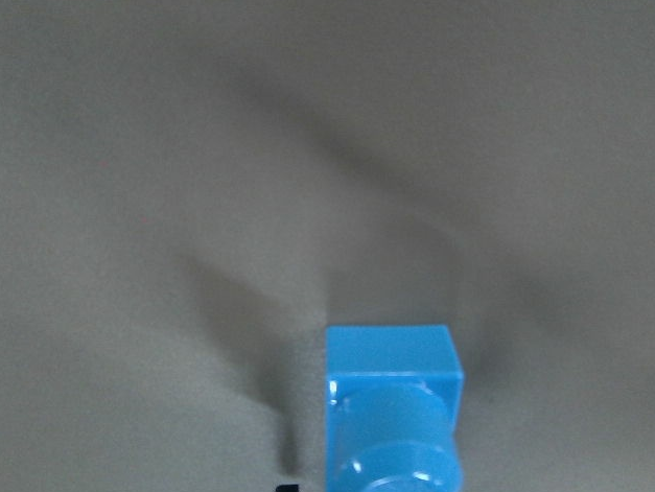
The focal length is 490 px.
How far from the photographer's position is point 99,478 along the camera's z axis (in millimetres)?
159

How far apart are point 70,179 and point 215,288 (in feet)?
0.14

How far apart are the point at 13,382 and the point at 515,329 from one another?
14.2 centimetres

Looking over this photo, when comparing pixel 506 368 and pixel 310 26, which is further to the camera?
pixel 506 368

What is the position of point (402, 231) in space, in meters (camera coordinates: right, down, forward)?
(0.018, -0.004, 0.117)

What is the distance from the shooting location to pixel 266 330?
0.427 ft

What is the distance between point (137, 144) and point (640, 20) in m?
0.11

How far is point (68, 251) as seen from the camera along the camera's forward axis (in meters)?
0.12

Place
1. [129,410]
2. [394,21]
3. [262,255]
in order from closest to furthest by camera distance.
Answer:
1. [394,21]
2. [262,255]
3. [129,410]

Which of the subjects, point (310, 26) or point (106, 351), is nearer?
point (310, 26)

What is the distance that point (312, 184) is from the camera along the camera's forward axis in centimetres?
11.1

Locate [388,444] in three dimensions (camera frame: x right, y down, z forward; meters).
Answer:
(0.013, 0.043, 0.105)

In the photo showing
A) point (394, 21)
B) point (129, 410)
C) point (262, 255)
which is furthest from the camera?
point (129, 410)

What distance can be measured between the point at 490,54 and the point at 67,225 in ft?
0.33

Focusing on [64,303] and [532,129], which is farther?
[64,303]

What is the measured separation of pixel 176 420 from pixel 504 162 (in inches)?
4.61

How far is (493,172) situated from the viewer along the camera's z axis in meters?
0.11

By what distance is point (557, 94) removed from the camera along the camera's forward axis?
0.10 m

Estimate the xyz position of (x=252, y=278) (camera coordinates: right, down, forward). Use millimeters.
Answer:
(-19, 8, 123)

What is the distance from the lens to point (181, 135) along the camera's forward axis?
0.10 meters

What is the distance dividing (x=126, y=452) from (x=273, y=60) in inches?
5.03

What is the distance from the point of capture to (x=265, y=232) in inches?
4.58

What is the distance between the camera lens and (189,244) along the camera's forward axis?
118mm
